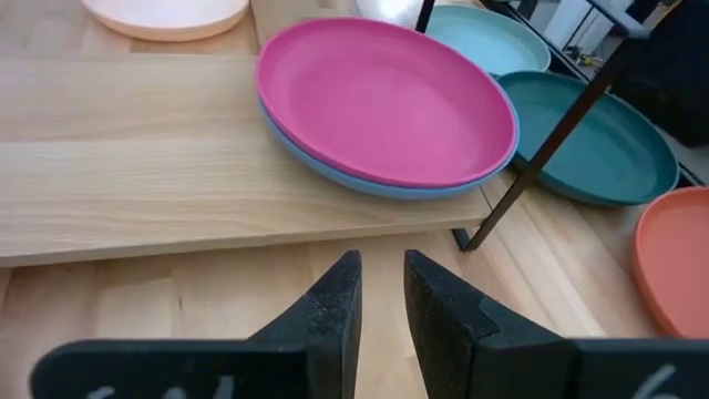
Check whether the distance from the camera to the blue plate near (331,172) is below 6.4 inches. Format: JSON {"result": false}
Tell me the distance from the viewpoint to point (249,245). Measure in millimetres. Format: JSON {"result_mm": 218}
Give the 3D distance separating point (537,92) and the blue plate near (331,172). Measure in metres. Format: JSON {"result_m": 0.339}
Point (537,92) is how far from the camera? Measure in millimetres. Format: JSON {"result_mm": 431}
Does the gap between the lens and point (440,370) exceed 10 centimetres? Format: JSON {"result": false}
